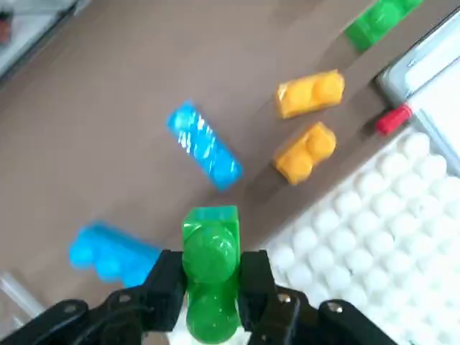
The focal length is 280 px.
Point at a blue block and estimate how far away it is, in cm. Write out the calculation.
Pixel: (187, 125)
Edges: (175, 110), (233, 183)
Span in pixels = sqrt((233 - 175)^2 + (183 - 110)^2) = 93 px
True span ≈ 9.3 cm
Depth = focal length * true span / span in pixels = 280 * 9.3 / 93 = 28.0 cm
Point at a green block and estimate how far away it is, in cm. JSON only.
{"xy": [385, 14], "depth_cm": 26.0}
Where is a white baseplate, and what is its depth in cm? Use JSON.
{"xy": [376, 246], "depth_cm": 31.2}
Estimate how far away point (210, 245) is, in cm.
11.9
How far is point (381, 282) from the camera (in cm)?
31.8
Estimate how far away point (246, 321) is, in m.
0.112
